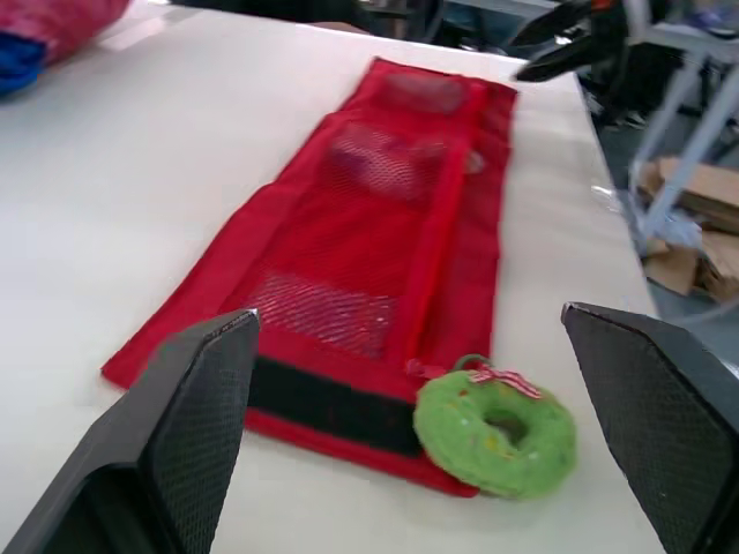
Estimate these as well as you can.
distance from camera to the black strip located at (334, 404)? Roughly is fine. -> Estimated at 21 cm.
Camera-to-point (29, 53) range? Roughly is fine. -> Roughly 40 cm.
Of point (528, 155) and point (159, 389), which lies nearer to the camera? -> The closer one is point (159, 389).
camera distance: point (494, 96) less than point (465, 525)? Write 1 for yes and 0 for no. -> 0
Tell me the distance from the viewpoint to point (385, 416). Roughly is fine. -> It's about 21 cm away.
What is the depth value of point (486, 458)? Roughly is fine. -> That's 18 cm.
